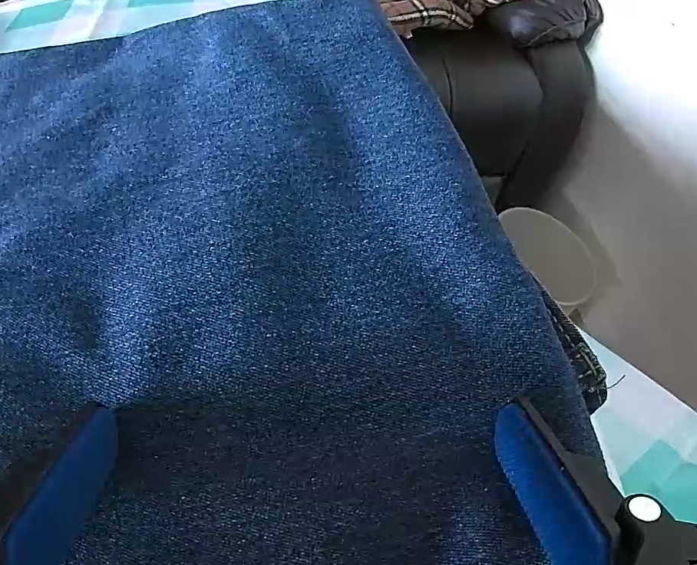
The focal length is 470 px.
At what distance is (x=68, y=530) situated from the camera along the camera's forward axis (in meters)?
0.073

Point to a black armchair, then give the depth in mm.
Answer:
[521,83], 702 mm

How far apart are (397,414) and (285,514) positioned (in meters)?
0.037

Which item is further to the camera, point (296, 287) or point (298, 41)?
point (298, 41)

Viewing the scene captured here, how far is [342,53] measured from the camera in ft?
0.539

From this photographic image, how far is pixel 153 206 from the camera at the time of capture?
13.4cm

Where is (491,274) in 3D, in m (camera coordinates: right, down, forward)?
(0.041, -0.002, 0.133)

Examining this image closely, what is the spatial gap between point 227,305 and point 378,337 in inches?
1.59

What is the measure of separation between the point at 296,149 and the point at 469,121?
62.5 cm

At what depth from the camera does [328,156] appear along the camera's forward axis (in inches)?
5.75

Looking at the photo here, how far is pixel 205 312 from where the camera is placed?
0.392 ft

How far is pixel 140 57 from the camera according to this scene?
0.167 metres

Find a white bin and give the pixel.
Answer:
[552,251]

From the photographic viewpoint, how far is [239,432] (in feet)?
0.351

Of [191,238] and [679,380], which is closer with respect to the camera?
[191,238]

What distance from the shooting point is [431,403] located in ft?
0.383

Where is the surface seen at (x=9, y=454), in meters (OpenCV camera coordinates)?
(-0.085, 0.044, 0.092)

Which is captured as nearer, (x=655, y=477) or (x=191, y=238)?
(x=191, y=238)

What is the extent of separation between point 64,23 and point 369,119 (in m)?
0.309

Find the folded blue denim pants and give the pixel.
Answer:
(152, 274)
